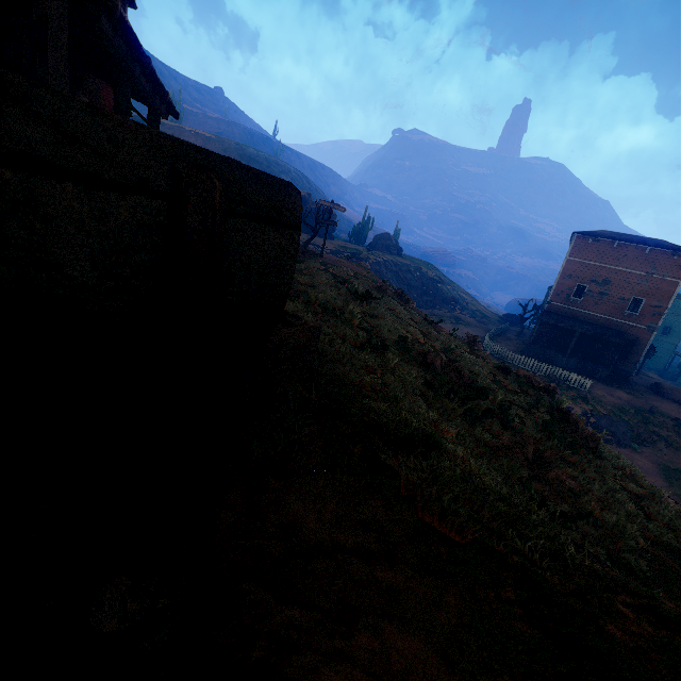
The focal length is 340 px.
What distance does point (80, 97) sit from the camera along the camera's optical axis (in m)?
8.87

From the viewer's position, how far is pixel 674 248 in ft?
85.9

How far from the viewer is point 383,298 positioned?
13492mm

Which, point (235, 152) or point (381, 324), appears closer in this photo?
point (381, 324)

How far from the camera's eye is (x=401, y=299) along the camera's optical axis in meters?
16.6

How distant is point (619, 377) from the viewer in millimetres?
29109

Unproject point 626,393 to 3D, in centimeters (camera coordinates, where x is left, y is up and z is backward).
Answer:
(-2226, -410, -2653)

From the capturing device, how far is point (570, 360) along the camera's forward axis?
95.5 feet

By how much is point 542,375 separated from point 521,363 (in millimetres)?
1677

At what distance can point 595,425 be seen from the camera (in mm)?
22062

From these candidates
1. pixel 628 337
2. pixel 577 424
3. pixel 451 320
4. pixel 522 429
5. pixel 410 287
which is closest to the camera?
pixel 522 429

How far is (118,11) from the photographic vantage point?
4.38m

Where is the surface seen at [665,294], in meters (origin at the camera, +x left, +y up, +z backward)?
(-25.60, 3.64, -26.81)

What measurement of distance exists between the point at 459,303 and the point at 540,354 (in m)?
17.7

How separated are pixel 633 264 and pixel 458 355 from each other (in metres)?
27.2

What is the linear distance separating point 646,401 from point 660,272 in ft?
33.4

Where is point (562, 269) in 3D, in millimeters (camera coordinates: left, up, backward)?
(-19628, 6260, -30125)

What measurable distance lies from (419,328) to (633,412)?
2280 centimetres

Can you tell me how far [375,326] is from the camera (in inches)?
356

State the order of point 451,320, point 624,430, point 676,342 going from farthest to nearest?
point 676,342, point 451,320, point 624,430

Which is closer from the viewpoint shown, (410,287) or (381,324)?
(381,324)

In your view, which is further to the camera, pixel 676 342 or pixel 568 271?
pixel 676 342

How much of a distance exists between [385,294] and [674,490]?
19122 mm
